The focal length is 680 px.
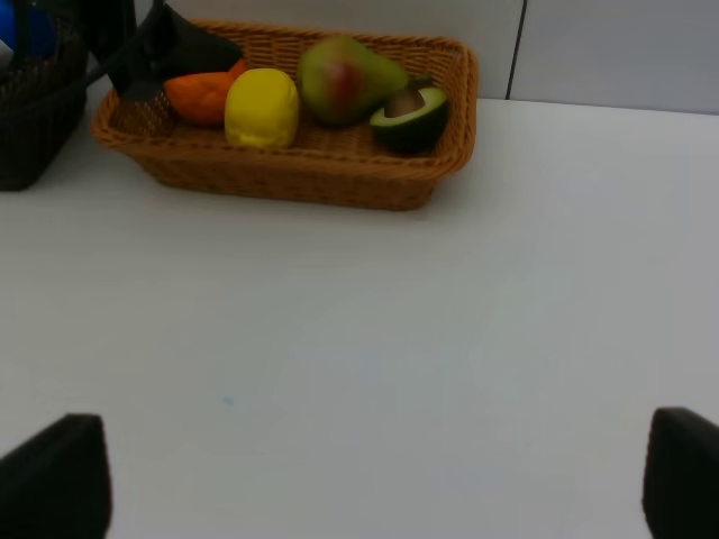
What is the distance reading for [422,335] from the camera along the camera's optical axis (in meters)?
0.479

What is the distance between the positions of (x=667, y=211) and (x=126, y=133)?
0.447 m

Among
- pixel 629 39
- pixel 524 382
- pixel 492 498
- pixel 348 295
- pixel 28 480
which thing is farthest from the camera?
pixel 629 39

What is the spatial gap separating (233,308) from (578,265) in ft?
0.861

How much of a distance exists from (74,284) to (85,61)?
22.9 cm

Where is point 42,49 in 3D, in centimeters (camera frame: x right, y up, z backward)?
(-25.4, 17.5, -54.9)

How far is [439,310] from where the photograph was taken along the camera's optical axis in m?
0.494

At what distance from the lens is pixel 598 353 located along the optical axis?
0.470 m

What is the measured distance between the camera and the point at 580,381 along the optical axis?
45.4 centimetres

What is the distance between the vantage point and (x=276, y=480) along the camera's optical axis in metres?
0.404

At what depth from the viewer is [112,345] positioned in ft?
1.540

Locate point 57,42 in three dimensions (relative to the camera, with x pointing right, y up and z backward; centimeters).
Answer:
(-24.8, 18.7, -56.4)

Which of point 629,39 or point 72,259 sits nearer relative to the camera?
point 72,259

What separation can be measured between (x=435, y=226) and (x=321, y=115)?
0.149m

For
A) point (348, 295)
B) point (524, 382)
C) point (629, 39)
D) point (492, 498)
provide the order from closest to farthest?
point (492, 498) < point (524, 382) < point (348, 295) < point (629, 39)

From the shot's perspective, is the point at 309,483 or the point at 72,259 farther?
the point at 72,259

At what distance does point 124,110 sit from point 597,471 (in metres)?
0.444

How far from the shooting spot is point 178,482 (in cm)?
40.2

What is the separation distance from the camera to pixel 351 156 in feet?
1.682

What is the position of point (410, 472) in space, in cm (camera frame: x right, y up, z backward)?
(2.9, -12.0, -40.8)

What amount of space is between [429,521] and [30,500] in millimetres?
329

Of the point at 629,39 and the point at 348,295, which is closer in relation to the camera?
the point at 348,295

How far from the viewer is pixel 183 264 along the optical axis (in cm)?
52.2
